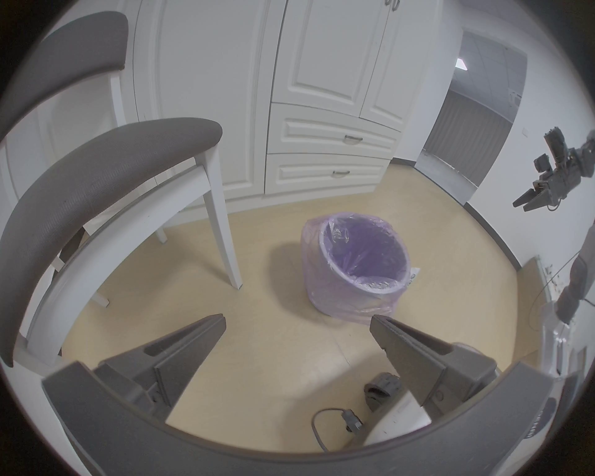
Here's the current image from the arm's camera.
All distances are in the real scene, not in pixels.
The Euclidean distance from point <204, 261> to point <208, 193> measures 37.2 centimetres.
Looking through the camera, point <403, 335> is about 5.8 centimetres away.
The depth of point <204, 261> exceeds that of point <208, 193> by 28.8 centimetres.
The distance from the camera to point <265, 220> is 69.2 centimetres.
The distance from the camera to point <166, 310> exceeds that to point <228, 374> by 6.3 centimetres.
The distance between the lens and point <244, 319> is 41.0 centimetres.
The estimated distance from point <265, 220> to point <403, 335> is 67.2 centimetres.
